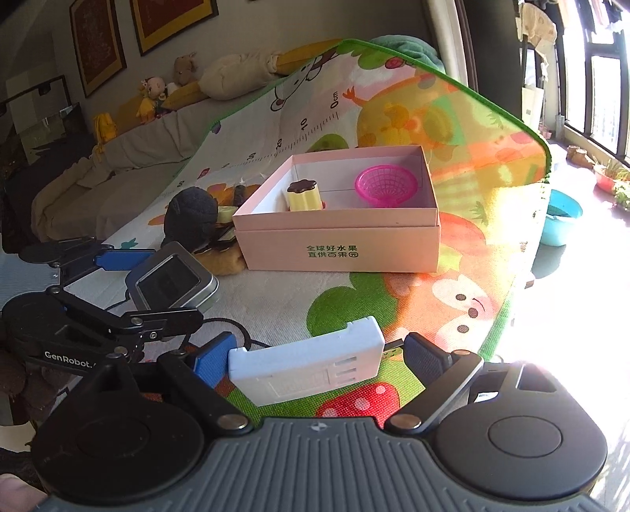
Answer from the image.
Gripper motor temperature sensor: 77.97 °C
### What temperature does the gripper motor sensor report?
77.97 °C

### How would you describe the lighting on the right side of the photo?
Very bright, overexposed sunlight

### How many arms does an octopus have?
Eight arms

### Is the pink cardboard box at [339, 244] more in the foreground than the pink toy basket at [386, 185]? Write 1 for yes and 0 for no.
1

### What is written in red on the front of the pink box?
The writing on the front of the pink box is green, not red.

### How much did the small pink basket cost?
The price of the basket cannot be determined from the photo.

